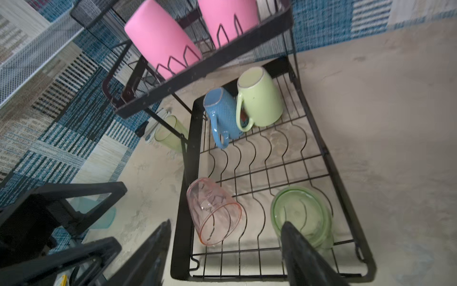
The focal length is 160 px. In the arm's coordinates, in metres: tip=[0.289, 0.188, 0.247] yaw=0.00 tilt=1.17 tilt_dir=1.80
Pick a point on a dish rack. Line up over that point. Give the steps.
Dish rack: pixel (280, 156)
Where the gripper would land: (295, 257)
Gap right in the picture ~ 0.012 m, ignoring height (the point only appears left of the landing spot because of the viewpoint)
Gap up in the picture ~ 0.165 m
Picture right, in the arm's axes = (cos(yaw), sin(yaw)) = (cos(0.00), sin(0.00)) = (1.000, 0.000)
Picture up, in the arm's axes = (-sin(yaw), cos(yaw)) = (0.000, 1.000)
Move = gap right * picture right + gap up * picture up = 0.012 * (1.000, 0.000) + 0.165 * (0.000, 1.000) = (0.012, 0.165) m
New position = tip + move = (0.289, 0.188) + (0.012, 0.165) = (0.301, 0.353) m
Length of the move = sqrt(0.012**2 + 0.165**2) = 0.165 m
Lined up before the move (within 0.02 m)? 0.165 >= 0.02, so no
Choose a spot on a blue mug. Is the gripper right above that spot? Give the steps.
Blue mug: pixel (219, 103)
Where the gripper would land: (295, 257)
Gap right in the picture ~ -0.070 m
Gap up in the picture ~ 0.246 m
Picture right, in the arm's axes = (cos(yaw), sin(yaw)) = (cos(0.00), sin(0.00)) = (1.000, 0.000)
Picture up, in the arm's axes = (-sin(yaw), cos(yaw)) = (0.000, 1.000)
Move = gap right * picture right + gap up * picture up = -0.070 * (1.000, 0.000) + 0.246 * (0.000, 1.000) = (-0.070, 0.246) m
New position = tip + move = (0.289, 0.188) + (-0.070, 0.246) = (0.219, 0.434) m
Length of the move = sqrt((-0.070)**2 + 0.246**2) = 0.256 m
Lined up (within 0.02 m)? 0.256 >= 0.02, so no
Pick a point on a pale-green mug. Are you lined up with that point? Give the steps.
Pale-green mug: pixel (259, 96)
Where the gripper would land: (295, 257)
Gap right in the picture ~ 0.010 m, ignoring height (the point only appears left of the landing spot because of the viewpoint)
Gap up in the picture ~ 0.242 m
Picture right, in the arm's axes = (cos(yaw), sin(yaw)) = (cos(0.00), sin(0.00)) = (1.000, 0.000)
Picture up, in the arm's axes = (-sin(yaw), cos(yaw)) = (0.000, 1.000)
Move = gap right * picture right + gap up * picture up = 0.010 * (1.000, 0.000) + 0.242 * (0.000, 1.000) = (0.010, 0.242) m
New position = tip + move = (0.289, 0.188) + (0.010, 0.242) = (0.299, 0.430) m
Length of the move = sqrt(0.010**2 + 0.242**2) = 0.242 m
Lined up (within 0.02 m)? 0.242 >= 0.02, so no
